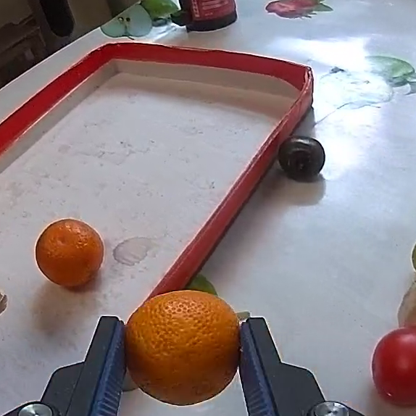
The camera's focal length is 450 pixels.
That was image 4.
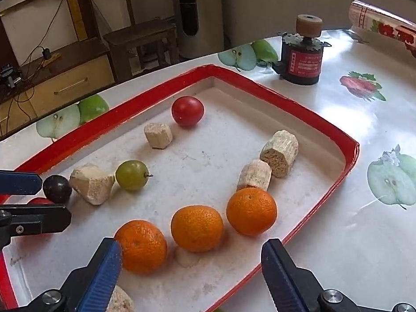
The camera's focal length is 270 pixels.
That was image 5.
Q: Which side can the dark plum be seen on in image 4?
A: Right.
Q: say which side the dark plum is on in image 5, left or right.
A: Left.
